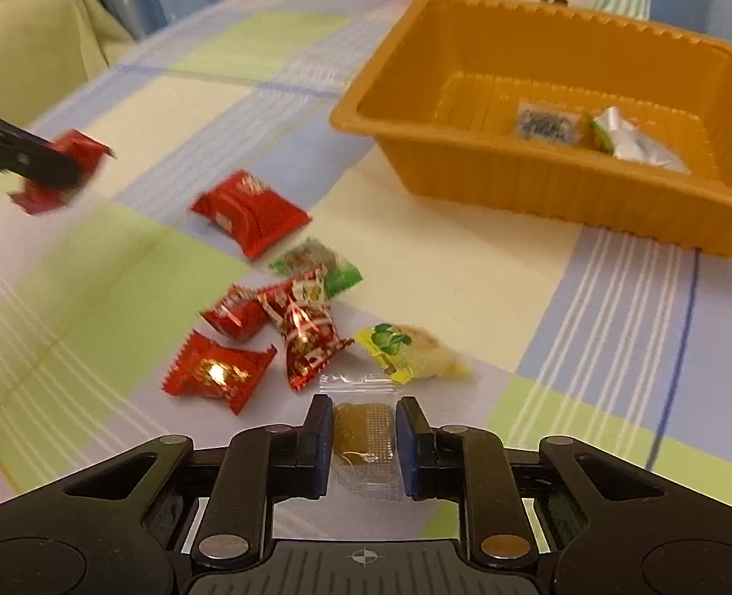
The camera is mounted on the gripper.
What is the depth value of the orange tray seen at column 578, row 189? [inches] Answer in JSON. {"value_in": 8.9}
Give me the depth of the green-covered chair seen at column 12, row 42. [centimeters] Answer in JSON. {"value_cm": 88.3}
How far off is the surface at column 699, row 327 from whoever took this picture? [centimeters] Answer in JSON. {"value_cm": 20.4}
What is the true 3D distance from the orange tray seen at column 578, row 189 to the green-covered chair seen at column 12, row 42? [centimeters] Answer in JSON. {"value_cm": 137.9}
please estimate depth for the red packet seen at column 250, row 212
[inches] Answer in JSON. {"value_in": 10.1}
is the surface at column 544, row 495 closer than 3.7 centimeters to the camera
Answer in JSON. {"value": false}
